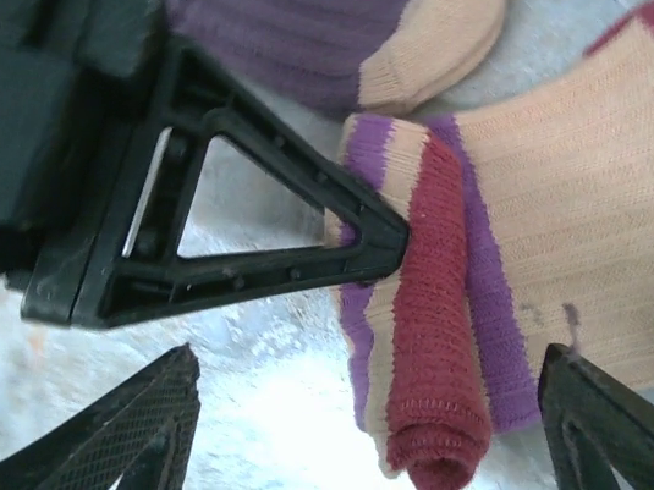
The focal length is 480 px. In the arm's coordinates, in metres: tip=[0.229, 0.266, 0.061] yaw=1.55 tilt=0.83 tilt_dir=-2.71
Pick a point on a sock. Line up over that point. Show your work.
Sock: pixel (351, 7)
Where the gripper would land: (407, 365)
Offset right in the image ≈ -0.026 m
Offset up in the image ≈ 0.121 m
Image right, in the arm's axes = (cos(yaw), sin(yaw)) = (cos(1.55), sin(1.55)) = (0.021, 1.000)
Image up, in the arm's axes = (-sin(yaw), cos(yaw)) = (-1.000, 0.021)
Move = offset right * image right + offset up * image up = -0.026 * (0.021, 1.000) + 0.121 * (-1.000, 0.021) = (-0.122, -0.023) m
New position = tip + move = (0.229, 0.266) + (-0.122, -0.023) = (0.107, 0.243) m
Length of the move = sqrt((-0.122)^2 + (-0.023)^2) = 0.124 m
Lined up to begin with (within 0.02 m)? 0.124 >= 0.02, so no
